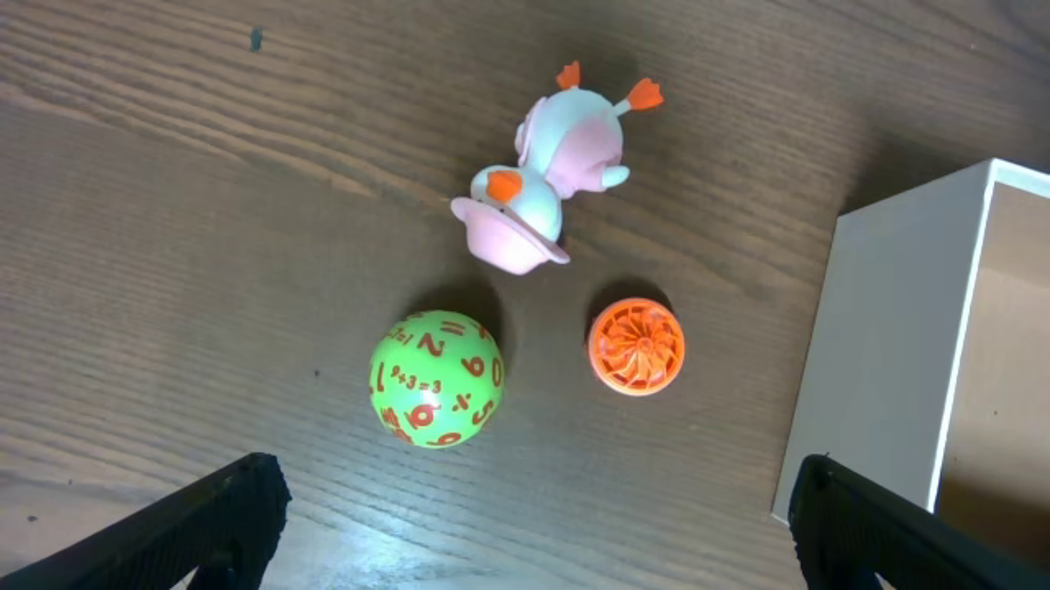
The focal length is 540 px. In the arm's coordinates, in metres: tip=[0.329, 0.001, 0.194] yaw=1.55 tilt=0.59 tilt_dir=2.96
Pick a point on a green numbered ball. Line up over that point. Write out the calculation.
Green numbered ball: pixel (435, 376)
Where the gripper would land: (491, 410)
Offset right in the picture ≈ -0.024 m
Offset up in the picture ≈ 0.015 m
Picture right, in the arm's axes = (cos(yaw), sin(yaw)) = (cos(1.55), sin(1.55)) = (0.021, 1.000)
Picture up, in the arm's axes = (-sin(yaw), cos(yaw)) = (-1.000, 0.021)
Move = offset right × picture right + offset up × picture up = -0.024 × (0.021, 1.000) + 0.015 × (-1.000, 0.021) = (-0.016, -0.024) m
Goal = tip + move = (0.329, 0.001) + (-0.016, -0.024) = (0.313, -0.023) m
Distance to move = √((-0.016)² + (-0.024)²) = 0.029 m
Lined up before moving (within 0.02 m)? 0.029 ≥ 0.02, so no
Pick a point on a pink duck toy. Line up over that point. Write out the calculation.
Pink duck toy: pixel (570, 133)
Where the gripper would land: (491, 410)
Offset right in the picture ≈ 0.038 m
Offset up in the picture ≈ 0.136 m
Picture right, in the arm's axes = (cos(yaw), sin(yaw)) = (cos(1.55), sin(1.55)) = (0.021, 1.000)
Picture up, in the arm's axes = (-sin(yaw), cos(yaw)) = (-1.000, 0.021)
Move = offset right × picture right + offset up × picture up = 0.038 × (0.021, 1.000) + 0.136 × (-1.000, 0.021) = (-0.135, 0.041) m
Goal = tip + move = (0.329, 0.001) + (-0.135, 0.041) = (0.194, 0.042) m
Distance to move = √((-0.135)² + 0.041²) = 0.141 m
Lined up before moving (within 0.02 m)? 0.141 ≥ 0.02, so no
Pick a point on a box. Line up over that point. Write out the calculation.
Box: pixel (924, 407)
Where the gripper would land: (491, 410)
Offset right in the picture ≈ 0.178 m
Offset up in the picture ≈ 0.005 m
Picture right, in the arm's axes = (cos(yaw), sin(yaw)) = (cos(1.55), sin(1.55)) = (0.021, 1.000)
Picture up, in the arm's axes = (-sin(yaw), cos(yaw)) = (-1.000, 0.021)
Move = offset right × picture right + offset up × picture up = 0.178 × (0.021, 1.000) + 0.005 × (-1.000, 0.021) = (-0.001, 0.178) m
Goal = tip + move = (0.329, 0.001) + (-0.001, 0.178) = (0.328, 0.179) m
Distance to move = √((-0.001)² + 0.178²) = 0.178 m
Lined up before moving (within 0.02 m)? 0.178 ≥ 0.02, so no
